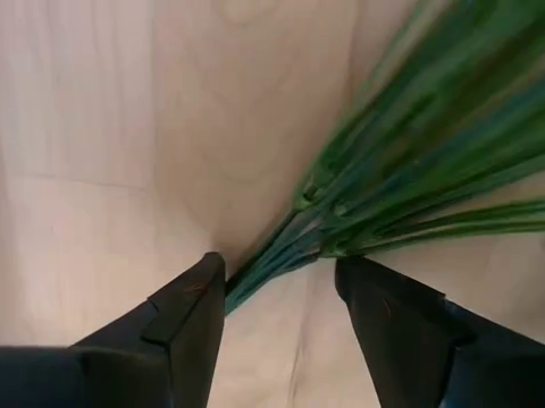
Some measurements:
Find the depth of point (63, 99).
0.092 meters or so.

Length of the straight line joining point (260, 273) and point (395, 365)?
About 0.042 meters apart.

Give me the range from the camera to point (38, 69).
Its depth is about 0.090 meters.

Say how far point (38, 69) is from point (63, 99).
Estimated: 0.009 meters.

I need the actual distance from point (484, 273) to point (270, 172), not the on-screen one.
Just about 0.062 meters.

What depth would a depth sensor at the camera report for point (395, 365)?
Looks like 0.073 meters.

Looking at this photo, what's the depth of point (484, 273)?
I'd say 0.098 meters.

